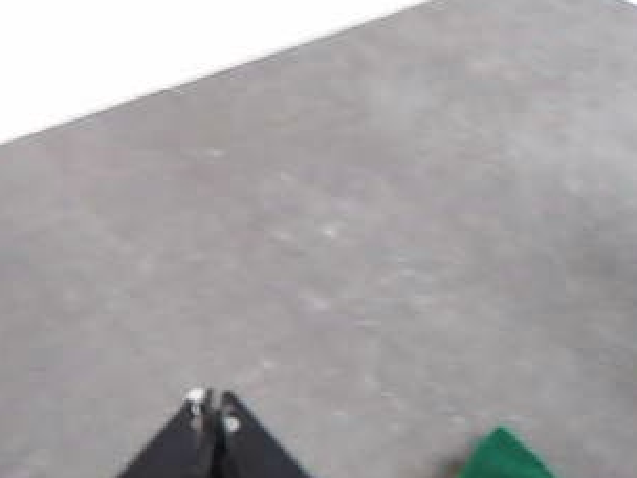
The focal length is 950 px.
depth of pixel 434,206: 82.0 centimeters
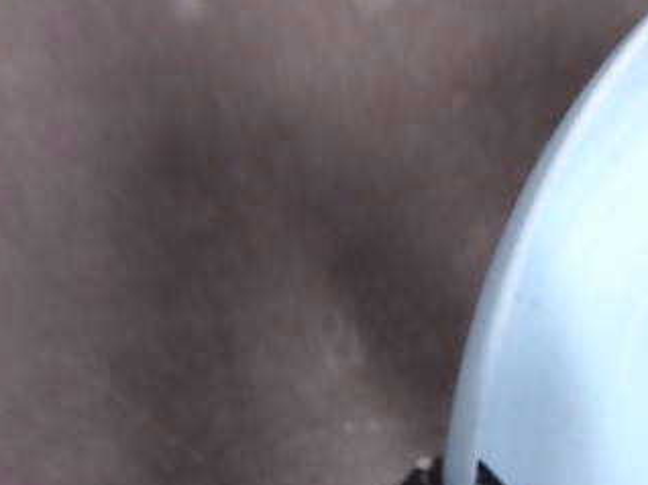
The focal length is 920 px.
depth of pixel 145,253: 34.1 centimeters
